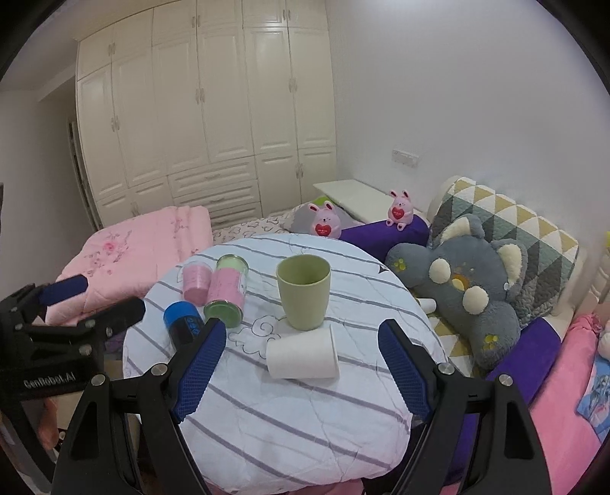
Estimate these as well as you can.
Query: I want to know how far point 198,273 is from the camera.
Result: 41.3 centimeters, roughly.
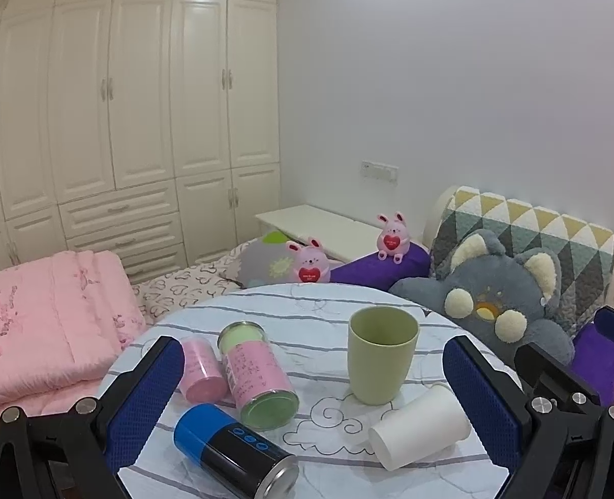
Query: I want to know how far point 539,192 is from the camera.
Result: 90.6 centimeters, roughly.
